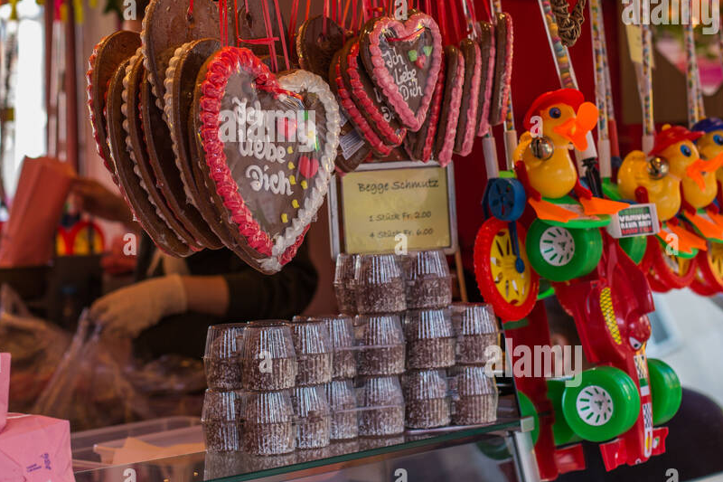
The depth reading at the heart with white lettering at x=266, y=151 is 1.50 m.
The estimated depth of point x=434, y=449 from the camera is 1.78 m.
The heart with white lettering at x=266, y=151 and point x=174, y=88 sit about 0.10 m from each other.
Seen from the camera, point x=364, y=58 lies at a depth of 1.62 m.
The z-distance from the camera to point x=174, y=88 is 1.46 m.
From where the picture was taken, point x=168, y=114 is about 1.46 m away.
